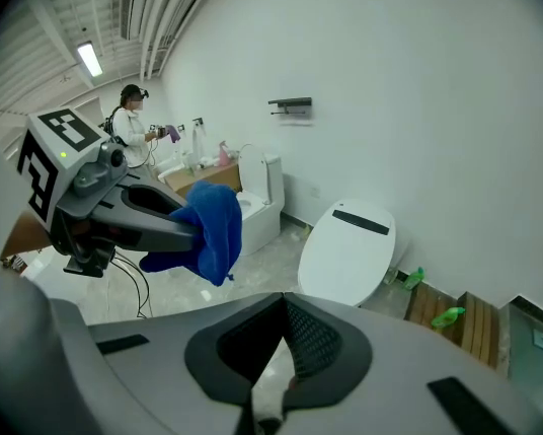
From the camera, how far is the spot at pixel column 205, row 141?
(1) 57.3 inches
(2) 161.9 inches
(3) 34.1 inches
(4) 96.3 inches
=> 4
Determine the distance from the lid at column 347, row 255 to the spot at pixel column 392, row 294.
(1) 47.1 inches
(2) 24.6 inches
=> 2
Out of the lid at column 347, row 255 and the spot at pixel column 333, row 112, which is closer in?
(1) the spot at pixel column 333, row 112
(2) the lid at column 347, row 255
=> 2
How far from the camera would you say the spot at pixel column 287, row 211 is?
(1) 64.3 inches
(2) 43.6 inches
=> 1
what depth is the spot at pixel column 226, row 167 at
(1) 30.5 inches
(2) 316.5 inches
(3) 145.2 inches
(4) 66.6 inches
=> 4
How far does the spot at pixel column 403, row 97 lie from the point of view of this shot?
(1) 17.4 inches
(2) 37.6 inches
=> 1
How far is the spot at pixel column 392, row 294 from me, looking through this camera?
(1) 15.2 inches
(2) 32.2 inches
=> 2
